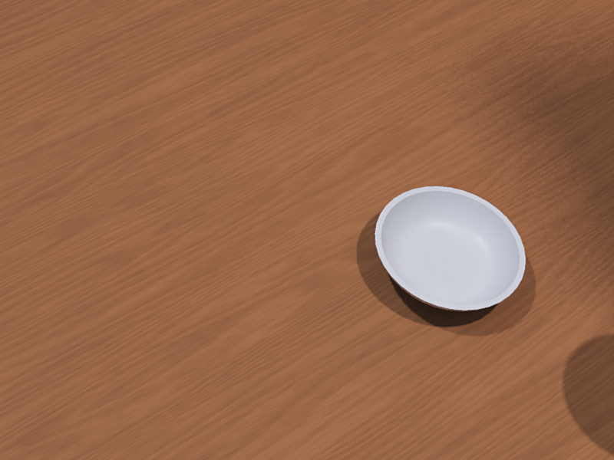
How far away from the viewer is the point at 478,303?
0.719 metres

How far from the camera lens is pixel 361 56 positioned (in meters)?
0.829

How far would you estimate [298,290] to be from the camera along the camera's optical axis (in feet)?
2.358

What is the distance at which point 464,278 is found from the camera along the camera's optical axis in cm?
73.8

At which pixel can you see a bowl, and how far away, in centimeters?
(450, 248), 74.8 centimeters

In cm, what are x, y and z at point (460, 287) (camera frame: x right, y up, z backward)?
(7.7, -2.9, -73.3)

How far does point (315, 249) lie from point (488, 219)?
0.301ft

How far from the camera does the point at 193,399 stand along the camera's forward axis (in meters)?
0.669

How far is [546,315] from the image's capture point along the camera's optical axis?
0.738 m

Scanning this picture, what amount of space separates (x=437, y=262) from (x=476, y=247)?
2.5 centimetres

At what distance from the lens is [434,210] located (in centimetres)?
75.5

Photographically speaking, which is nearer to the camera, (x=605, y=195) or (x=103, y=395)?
(x=103, y=395)

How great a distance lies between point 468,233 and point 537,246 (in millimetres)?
39

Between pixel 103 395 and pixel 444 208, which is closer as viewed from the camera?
pixel 103 395

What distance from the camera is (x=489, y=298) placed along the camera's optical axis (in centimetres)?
72.2

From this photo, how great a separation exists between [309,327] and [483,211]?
0.116 metres

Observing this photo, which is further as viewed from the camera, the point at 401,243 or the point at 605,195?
the point at 605,195

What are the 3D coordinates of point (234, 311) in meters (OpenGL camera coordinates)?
(-0.035, -0.039, -0.704)
